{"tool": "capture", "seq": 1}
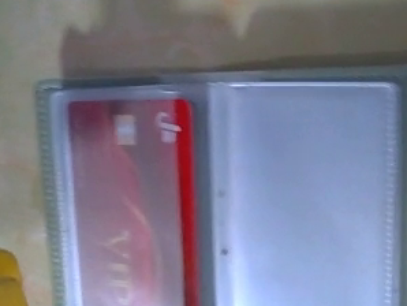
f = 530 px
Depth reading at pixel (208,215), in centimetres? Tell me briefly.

18.2cm from the camera.

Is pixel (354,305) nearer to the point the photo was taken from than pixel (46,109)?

yes

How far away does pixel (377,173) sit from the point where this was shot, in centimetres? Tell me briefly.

Somewhere near 14.9cm.

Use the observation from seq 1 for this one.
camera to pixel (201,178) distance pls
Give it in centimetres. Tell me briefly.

Somewhere near 18.2cm.

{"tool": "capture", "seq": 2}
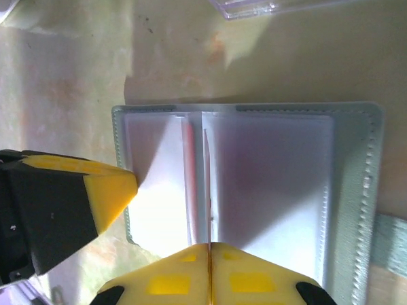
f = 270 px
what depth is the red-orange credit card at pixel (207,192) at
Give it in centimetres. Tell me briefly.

13.9cm, roughly.

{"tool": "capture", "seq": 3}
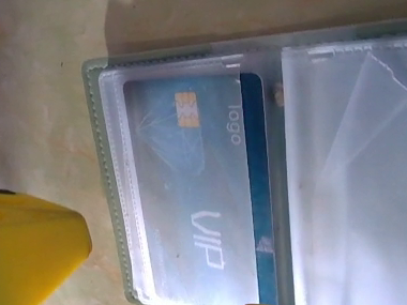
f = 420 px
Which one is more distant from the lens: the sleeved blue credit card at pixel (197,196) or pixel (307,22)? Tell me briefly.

The sleeved blue credit card at pixel (197,196) sits farther back.

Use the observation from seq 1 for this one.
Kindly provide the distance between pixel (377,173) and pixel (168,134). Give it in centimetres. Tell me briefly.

Close to 7.3cm.

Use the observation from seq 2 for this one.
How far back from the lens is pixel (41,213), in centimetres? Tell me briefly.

It's roughly 13.0cm from the lens.

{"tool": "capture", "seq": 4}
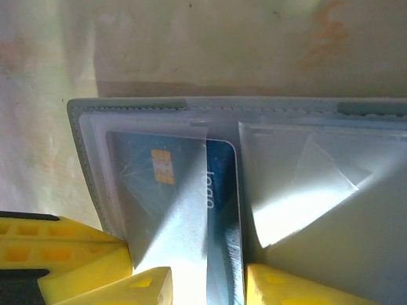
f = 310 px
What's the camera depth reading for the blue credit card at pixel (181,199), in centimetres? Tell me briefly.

Maybe 9.6cm.

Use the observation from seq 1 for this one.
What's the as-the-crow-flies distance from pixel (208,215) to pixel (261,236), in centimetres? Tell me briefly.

It's about 2.1cm.

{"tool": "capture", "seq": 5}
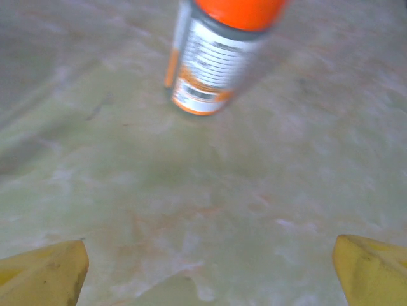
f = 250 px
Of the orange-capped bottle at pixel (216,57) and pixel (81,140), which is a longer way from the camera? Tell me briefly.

Pixel (81,140) is more distant.

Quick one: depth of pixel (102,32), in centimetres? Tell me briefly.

About 21.0cm.

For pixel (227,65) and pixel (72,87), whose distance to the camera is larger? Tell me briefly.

Pixel (72,87) is farther.

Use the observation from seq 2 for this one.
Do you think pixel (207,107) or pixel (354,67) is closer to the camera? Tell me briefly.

That's pixel (354,67).

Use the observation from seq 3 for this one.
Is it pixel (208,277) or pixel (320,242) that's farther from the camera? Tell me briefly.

Pixel (208,277) is deeper.

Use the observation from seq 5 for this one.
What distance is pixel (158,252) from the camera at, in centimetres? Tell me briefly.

15.9cm from the camera.

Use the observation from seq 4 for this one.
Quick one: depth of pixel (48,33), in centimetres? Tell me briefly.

I'd estimate 13.5cm.

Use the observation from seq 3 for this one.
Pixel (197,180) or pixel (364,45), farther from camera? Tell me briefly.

Looks like pixel (197,180).

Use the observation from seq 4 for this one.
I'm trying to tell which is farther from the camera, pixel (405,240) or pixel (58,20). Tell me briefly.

I think pixel (58,20).

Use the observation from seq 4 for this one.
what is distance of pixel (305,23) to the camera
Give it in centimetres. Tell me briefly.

It's roughly 6.9cm from the lens.

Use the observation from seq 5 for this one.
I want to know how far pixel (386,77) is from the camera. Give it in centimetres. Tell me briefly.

That's 29.1cm.

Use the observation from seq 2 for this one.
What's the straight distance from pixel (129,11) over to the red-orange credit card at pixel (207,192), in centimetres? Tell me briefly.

Best guess: 12.2cm.

